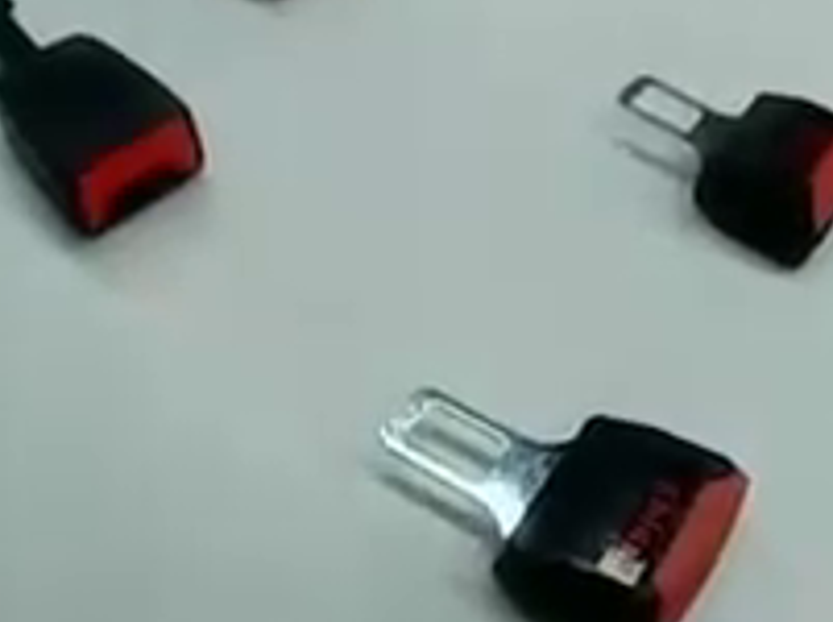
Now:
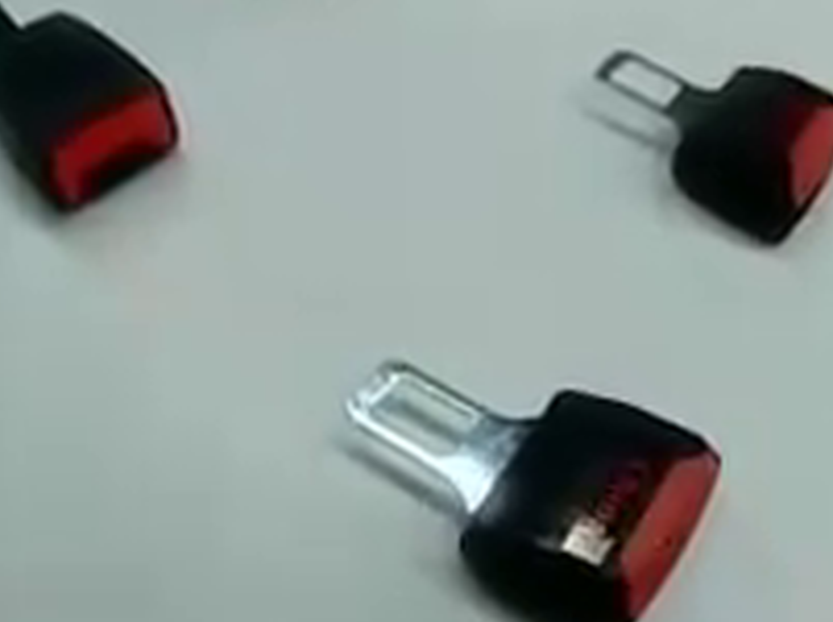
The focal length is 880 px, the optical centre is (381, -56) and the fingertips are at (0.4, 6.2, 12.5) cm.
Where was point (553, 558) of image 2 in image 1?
[588, 578]
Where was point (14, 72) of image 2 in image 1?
[35, 93]
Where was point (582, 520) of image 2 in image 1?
[616, 543]
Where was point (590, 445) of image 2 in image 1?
[623, 470]
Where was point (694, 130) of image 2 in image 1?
[715, 156]
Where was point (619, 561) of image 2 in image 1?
[652, 582]
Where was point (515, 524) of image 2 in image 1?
[550, 546]
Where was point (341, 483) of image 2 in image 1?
[372, 506]
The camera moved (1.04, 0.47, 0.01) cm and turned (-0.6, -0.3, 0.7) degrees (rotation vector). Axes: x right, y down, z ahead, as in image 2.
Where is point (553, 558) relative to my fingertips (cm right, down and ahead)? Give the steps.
Match in image 1: (588, 578)
Lens distortion: too large to triangulate
Depth ≈ 15.4 cm
Right of the camera ≈ 3.7 cm
Down from the camera ≈ 13.3 cm
From the fingertips = (right, down, depth) − fingertips = (3.7, 13.3, 15.4) − (0.4, 6.2, 12.5) = (3.3, 7.1, 2.9) cm
Between the fingers? no
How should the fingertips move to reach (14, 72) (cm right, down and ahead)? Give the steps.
Match in image 1: (35, 93)
Lens distortion: too large to triangulate
Depth ≈ 28.4 cm
Right of the camera ≈ -12.7 cm
Down from the camera ≈ 4.5 cm
From the fingertips = (right, down, depth) − fingertips = (-12.7, 4.5, 28.4) − (0.4, 6.2, 12.5) = (-13.1, -1.7, 15.9) cm
Between the fingers? no
